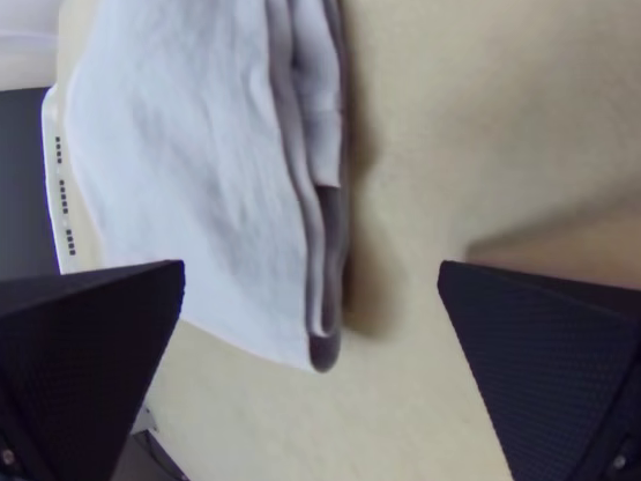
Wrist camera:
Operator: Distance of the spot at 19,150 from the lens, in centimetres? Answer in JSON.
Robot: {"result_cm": 125.0}
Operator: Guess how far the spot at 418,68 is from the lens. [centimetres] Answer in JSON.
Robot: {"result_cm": 11.2}
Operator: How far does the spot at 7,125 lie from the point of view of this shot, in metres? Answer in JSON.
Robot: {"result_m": 1.192}
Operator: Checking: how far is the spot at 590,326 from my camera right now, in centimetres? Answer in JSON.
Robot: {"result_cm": 5.0}
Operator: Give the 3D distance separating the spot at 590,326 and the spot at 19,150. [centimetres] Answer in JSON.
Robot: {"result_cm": 178.3}
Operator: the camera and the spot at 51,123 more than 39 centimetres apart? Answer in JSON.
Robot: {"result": true}
